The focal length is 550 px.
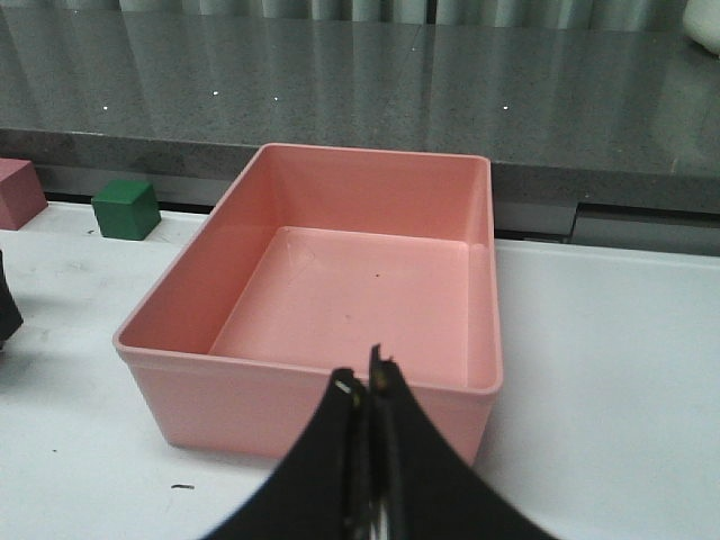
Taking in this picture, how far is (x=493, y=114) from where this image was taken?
2.264 feet

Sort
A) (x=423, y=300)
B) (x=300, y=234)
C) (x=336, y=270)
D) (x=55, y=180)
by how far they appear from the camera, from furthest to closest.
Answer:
(x=55, y=180)
(x=300, y=234)
(x=336, y=270)
(x=423, y=300)

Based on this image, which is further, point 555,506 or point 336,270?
point 336,270

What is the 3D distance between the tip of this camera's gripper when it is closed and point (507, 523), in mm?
55

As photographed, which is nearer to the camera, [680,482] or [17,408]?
[680,482]

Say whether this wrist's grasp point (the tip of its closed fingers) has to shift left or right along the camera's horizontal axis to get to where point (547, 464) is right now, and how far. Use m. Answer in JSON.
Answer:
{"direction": "right", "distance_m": 0.130}

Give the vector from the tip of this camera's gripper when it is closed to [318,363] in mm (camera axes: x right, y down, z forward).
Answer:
(-34, 57, 345)

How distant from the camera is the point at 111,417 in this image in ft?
1.391

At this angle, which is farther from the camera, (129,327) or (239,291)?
(239,291)

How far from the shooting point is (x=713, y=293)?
544 millimetres

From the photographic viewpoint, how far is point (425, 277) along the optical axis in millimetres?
562

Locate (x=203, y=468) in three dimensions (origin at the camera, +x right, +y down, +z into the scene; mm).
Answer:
(-107, 147, 388)

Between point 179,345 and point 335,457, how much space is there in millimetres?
371

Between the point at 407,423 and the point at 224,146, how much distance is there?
22.32 inches

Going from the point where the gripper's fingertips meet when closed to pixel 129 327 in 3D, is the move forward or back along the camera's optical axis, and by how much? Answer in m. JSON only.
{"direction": "forward", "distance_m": 0.244}

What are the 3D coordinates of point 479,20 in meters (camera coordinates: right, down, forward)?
(0.243, -0.465, 1.100)

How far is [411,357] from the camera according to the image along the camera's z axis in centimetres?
46.9

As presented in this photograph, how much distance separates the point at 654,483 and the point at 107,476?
37.2 cm

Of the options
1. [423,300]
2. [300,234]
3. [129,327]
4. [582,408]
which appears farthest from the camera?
[300,234]

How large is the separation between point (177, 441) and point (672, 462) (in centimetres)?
34.8

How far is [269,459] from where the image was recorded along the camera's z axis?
0.391 meters

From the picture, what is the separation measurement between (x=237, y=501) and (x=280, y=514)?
1.102 ft

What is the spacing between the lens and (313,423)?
90 mm

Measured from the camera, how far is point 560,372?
0.460m

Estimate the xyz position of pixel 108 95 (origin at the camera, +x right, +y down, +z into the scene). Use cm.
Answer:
(-32.9, -21.5, 74.1)

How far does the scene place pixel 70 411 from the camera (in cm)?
43.1

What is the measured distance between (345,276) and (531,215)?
0.221 meters
